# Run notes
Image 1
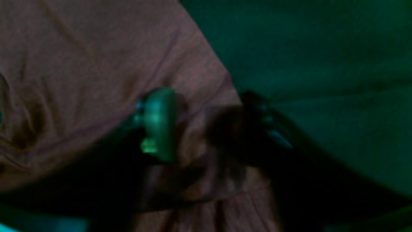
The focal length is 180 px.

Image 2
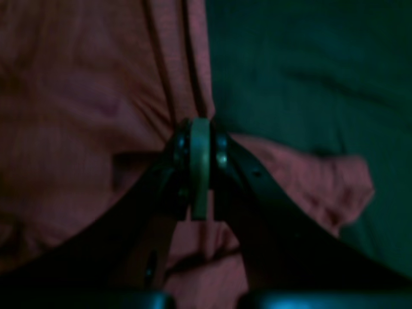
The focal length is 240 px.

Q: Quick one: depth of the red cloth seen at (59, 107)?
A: 5.7 inches.
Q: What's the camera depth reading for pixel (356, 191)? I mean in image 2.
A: 7.7 inches.
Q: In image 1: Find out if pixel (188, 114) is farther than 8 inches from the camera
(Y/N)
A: N.
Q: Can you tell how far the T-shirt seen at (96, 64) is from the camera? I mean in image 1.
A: 4.9 inches.
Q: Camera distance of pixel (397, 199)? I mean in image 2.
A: 8.8 inches.
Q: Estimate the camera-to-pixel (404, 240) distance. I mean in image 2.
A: 9.3 inches.
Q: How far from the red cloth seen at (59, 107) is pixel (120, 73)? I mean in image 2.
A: 1.7 inches.
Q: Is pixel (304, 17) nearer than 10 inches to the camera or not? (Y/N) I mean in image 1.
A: Y.
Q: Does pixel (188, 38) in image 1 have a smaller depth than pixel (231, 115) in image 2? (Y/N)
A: Y.
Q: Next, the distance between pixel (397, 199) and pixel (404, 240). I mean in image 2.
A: 1.9 inches.
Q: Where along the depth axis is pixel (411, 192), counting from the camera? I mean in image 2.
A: 8.9 inches.
